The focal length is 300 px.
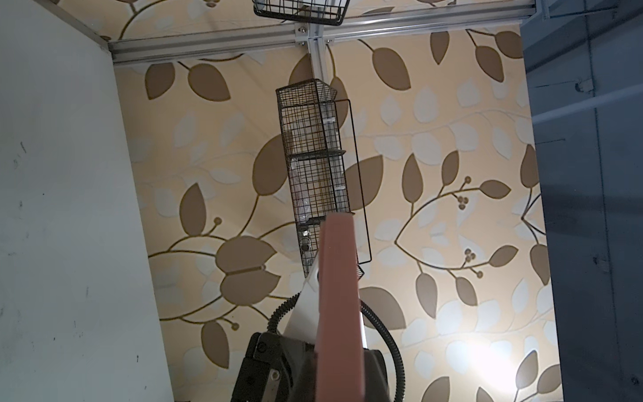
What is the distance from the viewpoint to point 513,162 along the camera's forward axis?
72.3 centimetres

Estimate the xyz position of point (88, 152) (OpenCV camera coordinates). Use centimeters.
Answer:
(-36.7, -7.2, 49.3)

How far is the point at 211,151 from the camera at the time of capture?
0.685 meters

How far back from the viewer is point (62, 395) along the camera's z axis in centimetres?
38.4

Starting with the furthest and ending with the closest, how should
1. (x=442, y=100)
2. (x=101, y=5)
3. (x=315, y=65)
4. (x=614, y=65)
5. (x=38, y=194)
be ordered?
(x=614, y=65)
(x=442, y=100)
(x=315, y=65)
(x=101, y=5)
(x=38, y=194)

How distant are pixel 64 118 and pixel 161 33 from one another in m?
0.267

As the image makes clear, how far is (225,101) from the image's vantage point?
2.240ft

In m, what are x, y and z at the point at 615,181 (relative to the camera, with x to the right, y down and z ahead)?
(2.458, -0.152, 2.323)

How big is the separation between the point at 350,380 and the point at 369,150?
2.152 ft

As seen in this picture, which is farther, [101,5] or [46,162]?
[101,5]

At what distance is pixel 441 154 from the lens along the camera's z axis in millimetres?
709

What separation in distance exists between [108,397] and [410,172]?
0.671 m

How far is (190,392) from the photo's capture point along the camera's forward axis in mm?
699

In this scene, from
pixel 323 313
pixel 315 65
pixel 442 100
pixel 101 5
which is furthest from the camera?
pixel 442 100

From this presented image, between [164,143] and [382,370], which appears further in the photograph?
[164,143]

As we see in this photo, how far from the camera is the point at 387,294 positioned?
27.99 inches

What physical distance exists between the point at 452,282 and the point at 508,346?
22.0cm

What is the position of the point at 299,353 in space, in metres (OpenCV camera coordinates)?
(-0.017, 0.114, 0.240)

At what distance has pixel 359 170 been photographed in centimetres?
69.5

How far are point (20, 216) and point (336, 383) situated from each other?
0.462 metres

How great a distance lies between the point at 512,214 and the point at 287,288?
58.9cm

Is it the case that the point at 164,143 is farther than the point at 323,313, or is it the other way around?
the point at 164,143

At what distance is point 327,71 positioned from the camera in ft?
2.202
